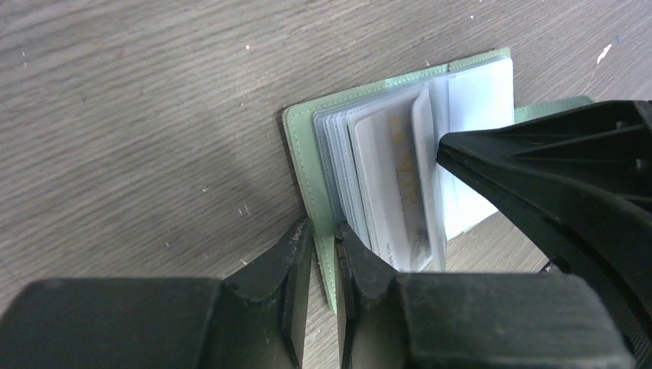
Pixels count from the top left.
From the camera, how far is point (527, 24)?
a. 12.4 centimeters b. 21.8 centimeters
b
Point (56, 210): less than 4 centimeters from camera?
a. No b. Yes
a
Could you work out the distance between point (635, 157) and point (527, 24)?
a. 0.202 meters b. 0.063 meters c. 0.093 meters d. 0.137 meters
d
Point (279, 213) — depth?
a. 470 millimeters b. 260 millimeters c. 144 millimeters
c
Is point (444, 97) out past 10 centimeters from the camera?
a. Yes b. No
a
